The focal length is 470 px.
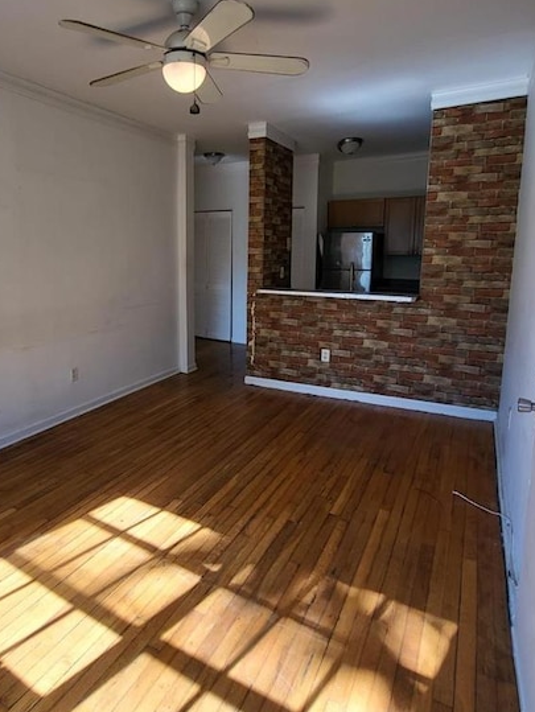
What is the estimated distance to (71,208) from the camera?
11.8 feet

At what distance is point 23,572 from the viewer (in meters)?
2.13

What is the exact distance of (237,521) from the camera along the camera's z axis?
2.63m

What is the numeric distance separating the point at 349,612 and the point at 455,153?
11.3ft

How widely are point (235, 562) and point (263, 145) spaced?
12.5ft

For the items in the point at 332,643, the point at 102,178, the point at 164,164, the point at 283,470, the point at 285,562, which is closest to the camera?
the point at 332,643

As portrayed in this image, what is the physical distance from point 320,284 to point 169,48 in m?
4.58

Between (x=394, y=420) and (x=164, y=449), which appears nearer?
(x=164, y=449)

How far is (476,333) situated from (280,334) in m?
1.75

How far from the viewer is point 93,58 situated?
269 cm

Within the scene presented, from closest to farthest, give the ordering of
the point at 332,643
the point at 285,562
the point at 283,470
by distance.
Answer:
the point at 332,643
the point at 285,562
the point at 283,470

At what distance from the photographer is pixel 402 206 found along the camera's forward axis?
5.96 metres

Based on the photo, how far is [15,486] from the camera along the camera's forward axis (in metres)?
2.82

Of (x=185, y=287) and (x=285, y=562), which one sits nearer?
(x=285, y=562)

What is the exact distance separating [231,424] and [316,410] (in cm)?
86

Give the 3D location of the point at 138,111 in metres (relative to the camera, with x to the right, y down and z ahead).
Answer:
(-1.15, -2.17, 3.85)

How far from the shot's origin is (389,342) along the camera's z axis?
4466 millimetres

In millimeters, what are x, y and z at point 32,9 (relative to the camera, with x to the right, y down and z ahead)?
(-1178, -1740, 2080)

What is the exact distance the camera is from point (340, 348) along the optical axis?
4.66 metres

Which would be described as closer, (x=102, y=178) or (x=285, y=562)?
(x=285, y=562)

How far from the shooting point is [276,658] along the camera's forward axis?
71.9 inches

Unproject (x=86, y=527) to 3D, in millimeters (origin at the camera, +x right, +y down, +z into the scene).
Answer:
(-969, 893, 2482)

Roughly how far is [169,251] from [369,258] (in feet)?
8.32
